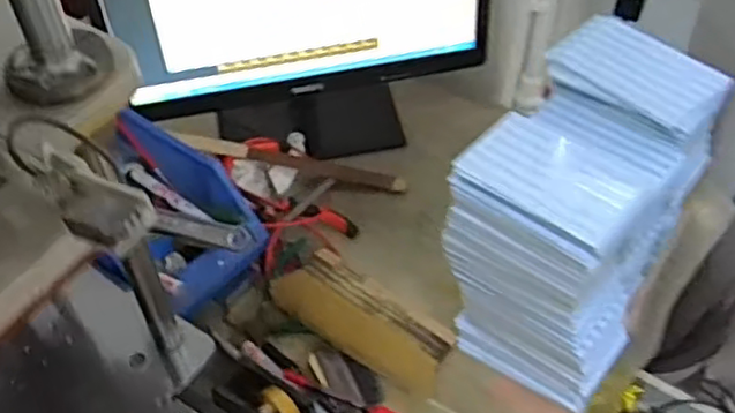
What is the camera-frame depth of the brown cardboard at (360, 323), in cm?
79.9
